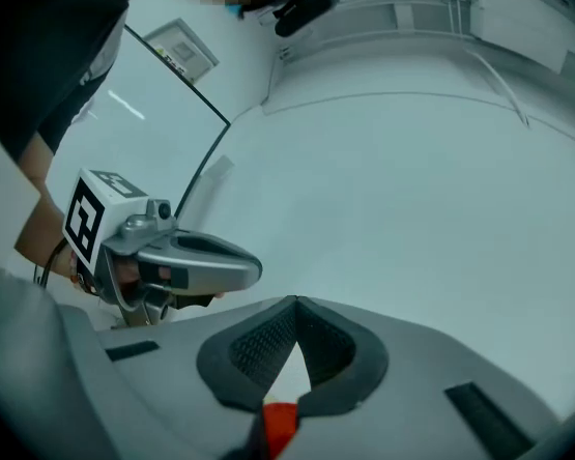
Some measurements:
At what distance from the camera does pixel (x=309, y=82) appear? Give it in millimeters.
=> 877
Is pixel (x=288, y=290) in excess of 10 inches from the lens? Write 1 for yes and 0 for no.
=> 1
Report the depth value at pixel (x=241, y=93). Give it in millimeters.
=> 894
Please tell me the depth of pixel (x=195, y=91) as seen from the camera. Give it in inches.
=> 19.2
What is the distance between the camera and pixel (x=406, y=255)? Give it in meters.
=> 0.356
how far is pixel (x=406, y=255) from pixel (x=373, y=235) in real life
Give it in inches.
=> 4.3
